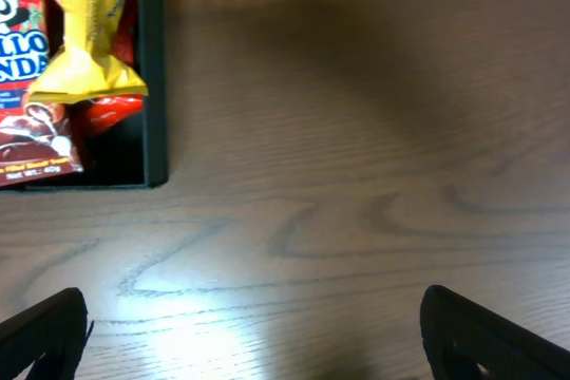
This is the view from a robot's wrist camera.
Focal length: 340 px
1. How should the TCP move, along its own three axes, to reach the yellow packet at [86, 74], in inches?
left: 3.6 inches, up: 2.0 inches, forward: 5.1 inches
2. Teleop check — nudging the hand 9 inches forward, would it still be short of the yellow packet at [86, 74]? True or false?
false
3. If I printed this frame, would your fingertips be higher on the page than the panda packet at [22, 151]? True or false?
false
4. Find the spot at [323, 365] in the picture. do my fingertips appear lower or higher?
higher
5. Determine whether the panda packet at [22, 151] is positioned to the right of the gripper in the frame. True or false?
false
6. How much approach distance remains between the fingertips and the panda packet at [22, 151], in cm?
approx. 12.7 centimetres
